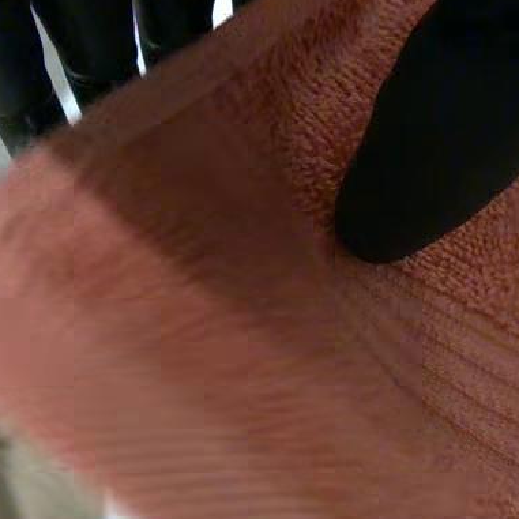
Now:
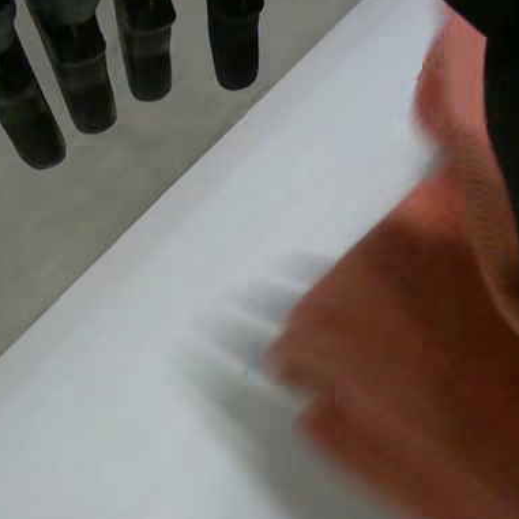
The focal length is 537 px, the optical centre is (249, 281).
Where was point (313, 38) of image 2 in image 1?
out of view
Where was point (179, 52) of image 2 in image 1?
out of view
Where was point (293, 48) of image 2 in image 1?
out of view
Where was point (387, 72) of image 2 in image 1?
out of view
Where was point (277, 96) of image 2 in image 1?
out of view
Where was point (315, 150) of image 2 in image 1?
out of view
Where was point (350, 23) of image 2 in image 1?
out of view
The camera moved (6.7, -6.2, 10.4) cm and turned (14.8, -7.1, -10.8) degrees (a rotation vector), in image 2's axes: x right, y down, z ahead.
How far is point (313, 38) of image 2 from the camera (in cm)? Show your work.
Match in image 1: out of view, so can't triangulate
Estimated depth ~ 68.7 cm
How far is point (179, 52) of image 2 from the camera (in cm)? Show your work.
Match in image 1: out of view, so can't triangulate
Estimated depth ~ 61.9 cm
